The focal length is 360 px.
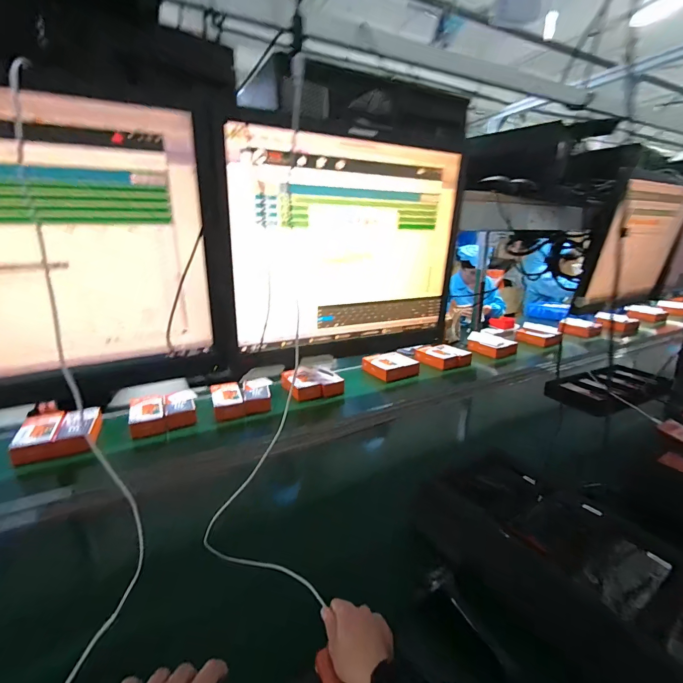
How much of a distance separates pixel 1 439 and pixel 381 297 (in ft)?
5.013

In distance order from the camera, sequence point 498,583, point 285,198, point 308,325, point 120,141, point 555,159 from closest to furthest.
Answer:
point 120,141 → point 285,198 → point 308,325 → point 498,583 → point 555,159

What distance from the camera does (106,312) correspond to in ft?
1.347

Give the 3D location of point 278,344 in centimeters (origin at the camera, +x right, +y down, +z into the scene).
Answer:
(-8.9, 0.4, 51.3)

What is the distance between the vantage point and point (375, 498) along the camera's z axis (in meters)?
1.880

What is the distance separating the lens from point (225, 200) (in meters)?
0.423

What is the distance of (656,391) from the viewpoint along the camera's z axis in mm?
1370

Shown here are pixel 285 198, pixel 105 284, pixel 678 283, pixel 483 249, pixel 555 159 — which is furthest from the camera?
pixel 483 249

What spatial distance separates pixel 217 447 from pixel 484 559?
0.957 m

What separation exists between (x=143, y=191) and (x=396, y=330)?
15.90 inches

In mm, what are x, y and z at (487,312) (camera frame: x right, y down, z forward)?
(1069, -212, 2642)

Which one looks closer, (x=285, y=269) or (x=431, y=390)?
(x=285, y=269)

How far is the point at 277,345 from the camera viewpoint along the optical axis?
512 mm

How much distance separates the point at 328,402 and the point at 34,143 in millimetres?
1257

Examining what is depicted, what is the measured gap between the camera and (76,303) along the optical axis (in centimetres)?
39.2

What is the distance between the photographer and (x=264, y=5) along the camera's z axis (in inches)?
20.81

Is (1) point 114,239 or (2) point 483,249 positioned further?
(2) point 483,249

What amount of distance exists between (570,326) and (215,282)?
2.490 metres

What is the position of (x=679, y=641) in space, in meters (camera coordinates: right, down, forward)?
(0.446, 0.396, 0.475)

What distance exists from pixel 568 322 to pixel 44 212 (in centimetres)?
264.6

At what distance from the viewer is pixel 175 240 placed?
0.414m

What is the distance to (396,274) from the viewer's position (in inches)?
22.17

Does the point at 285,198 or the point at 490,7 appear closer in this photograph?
the point at 285,198
